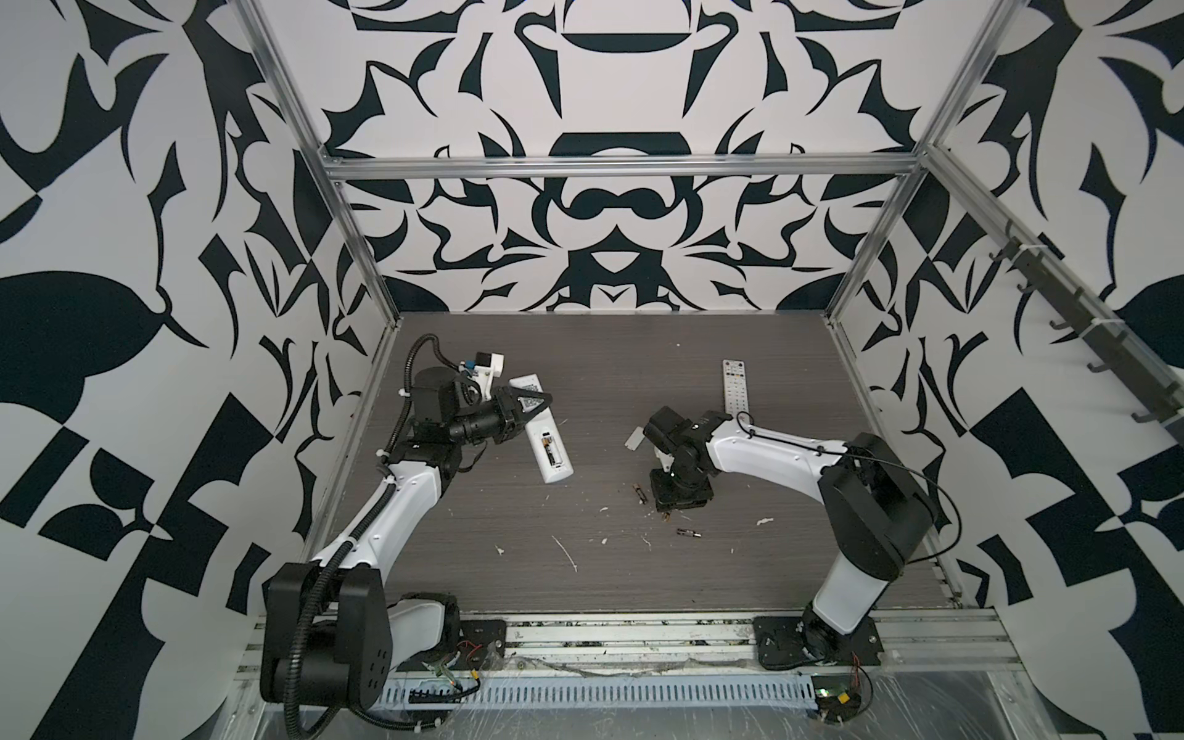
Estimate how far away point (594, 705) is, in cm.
70.2
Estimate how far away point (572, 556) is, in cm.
84.2
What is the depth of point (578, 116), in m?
0.90
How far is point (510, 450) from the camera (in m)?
0.75
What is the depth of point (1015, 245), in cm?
70.3
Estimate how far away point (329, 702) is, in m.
0.41
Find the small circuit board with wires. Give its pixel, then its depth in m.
(838, 698), 0.710 m
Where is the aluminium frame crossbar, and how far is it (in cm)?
(333, 166), 93.9 cm
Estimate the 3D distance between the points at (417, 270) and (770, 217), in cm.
86.2
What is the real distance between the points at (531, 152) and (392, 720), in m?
1.00
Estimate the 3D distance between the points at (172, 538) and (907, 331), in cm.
131.7
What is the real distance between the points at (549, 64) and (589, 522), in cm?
83.3
